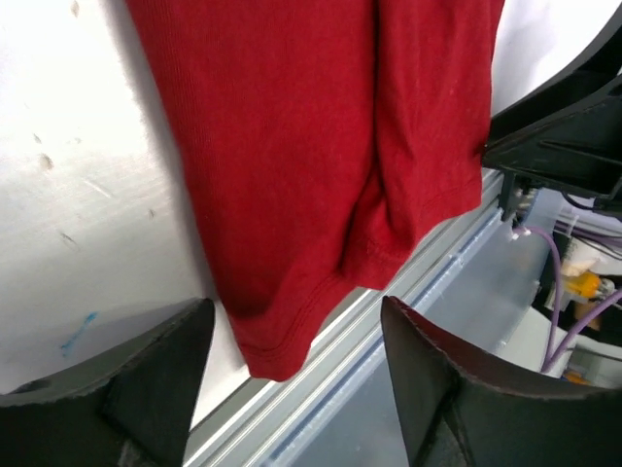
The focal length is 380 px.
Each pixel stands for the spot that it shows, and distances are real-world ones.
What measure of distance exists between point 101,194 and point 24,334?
0.044 m

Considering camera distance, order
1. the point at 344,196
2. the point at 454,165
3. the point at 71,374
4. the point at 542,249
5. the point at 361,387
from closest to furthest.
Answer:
the point at 71,374, the point at 344,196, the point at 454,165, the point at 361,387, the point at 542,249

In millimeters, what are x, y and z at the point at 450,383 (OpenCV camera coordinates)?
(26, 28, 73)

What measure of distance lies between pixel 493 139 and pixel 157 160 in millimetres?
253

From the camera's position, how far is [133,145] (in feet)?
0.346

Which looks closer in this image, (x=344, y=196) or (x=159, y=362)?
(x=159, y=362)

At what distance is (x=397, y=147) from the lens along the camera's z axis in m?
0.176

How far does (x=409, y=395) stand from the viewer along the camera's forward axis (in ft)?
0.336

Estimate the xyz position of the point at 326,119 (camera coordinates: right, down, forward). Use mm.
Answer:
(4, -47, 152)

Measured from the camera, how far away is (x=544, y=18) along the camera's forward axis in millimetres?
305

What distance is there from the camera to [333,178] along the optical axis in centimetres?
17.0

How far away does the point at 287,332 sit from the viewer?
179 millimetres

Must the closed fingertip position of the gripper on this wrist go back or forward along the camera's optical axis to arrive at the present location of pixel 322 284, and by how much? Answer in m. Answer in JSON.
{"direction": "forward", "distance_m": 0.045}

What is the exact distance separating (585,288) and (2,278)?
1.141 m

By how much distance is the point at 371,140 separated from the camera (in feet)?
0.586

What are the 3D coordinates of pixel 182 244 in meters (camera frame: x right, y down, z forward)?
(-0.046, 0.003, 0.130)

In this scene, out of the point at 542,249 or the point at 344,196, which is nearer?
the point at 344,196

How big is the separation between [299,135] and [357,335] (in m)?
0.161

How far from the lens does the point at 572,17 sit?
1.182ft

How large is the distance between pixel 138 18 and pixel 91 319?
0.086 metres

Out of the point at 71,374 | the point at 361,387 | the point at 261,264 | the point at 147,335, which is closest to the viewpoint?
the point at 71,374

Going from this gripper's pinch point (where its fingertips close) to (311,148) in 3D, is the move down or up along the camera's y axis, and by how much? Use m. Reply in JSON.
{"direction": "up", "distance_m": 0.060}

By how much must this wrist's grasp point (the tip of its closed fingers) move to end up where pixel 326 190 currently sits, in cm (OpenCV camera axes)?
(1.2, -4.5, 2.0)

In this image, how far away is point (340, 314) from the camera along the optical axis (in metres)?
0.232

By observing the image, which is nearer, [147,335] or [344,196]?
[147,335]

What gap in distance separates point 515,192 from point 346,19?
12.84 inches

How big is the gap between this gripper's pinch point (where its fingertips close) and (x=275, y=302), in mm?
21
